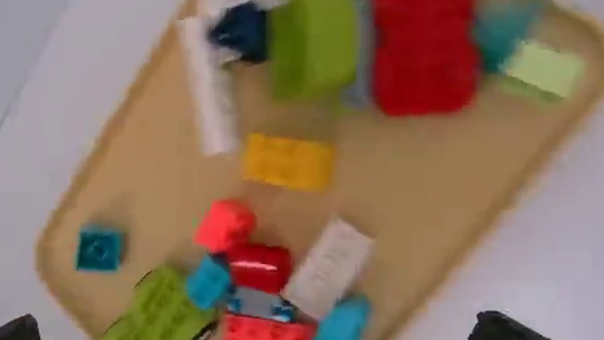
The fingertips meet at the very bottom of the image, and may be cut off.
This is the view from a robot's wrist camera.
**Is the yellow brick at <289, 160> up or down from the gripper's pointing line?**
Down

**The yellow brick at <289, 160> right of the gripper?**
Yes

